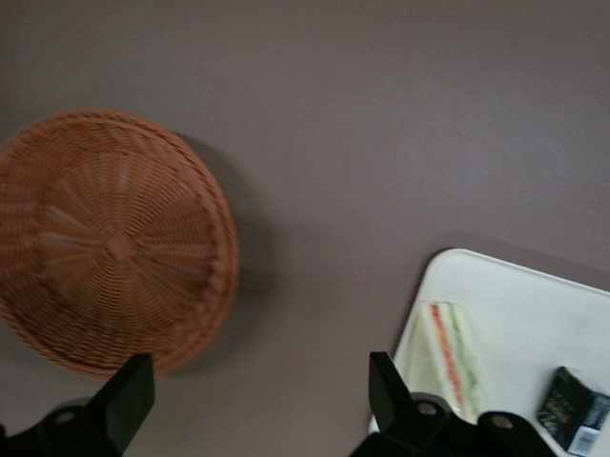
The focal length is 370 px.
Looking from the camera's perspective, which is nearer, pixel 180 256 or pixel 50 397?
pixel 180 256

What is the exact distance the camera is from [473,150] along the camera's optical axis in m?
0.39

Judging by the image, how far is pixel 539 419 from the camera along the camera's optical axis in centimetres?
42.0

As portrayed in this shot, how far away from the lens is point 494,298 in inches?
16.23

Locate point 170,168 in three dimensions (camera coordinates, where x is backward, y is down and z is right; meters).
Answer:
(-0.405, -0.071, -0.151)

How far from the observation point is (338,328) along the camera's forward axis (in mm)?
436

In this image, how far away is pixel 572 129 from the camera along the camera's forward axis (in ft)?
1.24

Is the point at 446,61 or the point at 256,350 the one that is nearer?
the point at 446,61

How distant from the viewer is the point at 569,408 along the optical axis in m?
0.39

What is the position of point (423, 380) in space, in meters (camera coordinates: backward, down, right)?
(-0.412, 0.165, 0.130)

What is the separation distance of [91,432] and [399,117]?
379mm

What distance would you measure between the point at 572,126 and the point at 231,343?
446mm

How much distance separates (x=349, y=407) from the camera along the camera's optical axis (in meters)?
0.45

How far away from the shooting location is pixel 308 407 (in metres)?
0.46

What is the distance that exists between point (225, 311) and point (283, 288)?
7.5cm

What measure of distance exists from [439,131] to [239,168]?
0.22m

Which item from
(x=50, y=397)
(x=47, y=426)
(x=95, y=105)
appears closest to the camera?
(x=47, y=426)

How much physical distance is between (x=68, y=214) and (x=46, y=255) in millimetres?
60

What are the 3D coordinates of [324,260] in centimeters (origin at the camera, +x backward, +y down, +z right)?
(-42.4, 3.1, 1.9)

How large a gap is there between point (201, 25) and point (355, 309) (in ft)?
1.17

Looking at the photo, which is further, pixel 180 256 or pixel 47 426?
pixel 180 256

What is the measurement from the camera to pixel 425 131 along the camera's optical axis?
39.2 cm

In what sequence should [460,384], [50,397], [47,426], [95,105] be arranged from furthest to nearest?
[50,397]
[95,105]
[460,384]
[47,426]
